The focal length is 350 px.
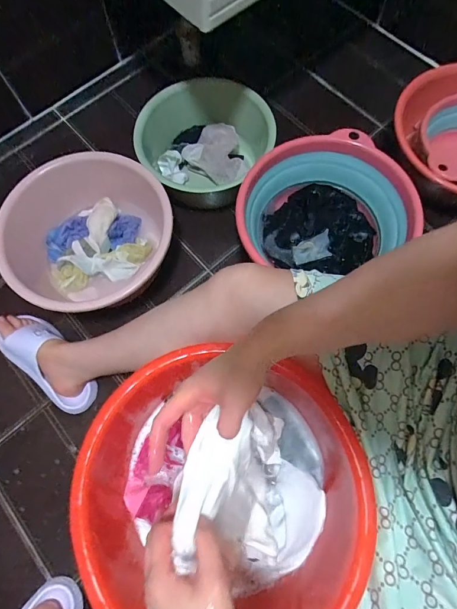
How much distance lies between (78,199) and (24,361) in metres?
0.386

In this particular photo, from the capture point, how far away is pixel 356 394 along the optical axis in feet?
1.415

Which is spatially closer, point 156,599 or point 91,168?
point 156,599

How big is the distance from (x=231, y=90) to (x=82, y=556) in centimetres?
90.6

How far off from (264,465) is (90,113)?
3.341ft

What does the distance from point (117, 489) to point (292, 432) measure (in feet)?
0.921

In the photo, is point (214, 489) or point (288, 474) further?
point (288, 474)

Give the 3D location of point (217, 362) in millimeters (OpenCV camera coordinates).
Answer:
(-11, 55, 335)

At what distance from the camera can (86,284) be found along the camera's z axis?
2.621ft

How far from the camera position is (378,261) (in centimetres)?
32.9

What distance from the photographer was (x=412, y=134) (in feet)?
2.897

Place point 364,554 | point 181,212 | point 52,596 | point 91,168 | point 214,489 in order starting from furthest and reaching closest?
point 181,212
point 91,168
point 52,596
point 364,554
point 214,489

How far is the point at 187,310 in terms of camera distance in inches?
20.51

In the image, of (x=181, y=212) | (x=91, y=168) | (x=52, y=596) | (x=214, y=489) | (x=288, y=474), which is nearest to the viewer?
(x=214, y=489)

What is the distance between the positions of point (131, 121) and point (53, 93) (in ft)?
0.779

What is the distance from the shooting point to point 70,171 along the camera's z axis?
76.7 cm

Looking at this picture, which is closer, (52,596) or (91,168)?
(52,596)

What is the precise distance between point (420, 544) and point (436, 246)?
340 mm

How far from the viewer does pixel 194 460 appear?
340mm

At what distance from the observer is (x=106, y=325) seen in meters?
0.798

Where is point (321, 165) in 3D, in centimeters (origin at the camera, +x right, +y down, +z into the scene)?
(20.9, -31.4, 79.3)

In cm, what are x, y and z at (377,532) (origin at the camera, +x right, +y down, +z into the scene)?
(16.9, 25.9, 39.5)

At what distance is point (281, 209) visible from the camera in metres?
0.817
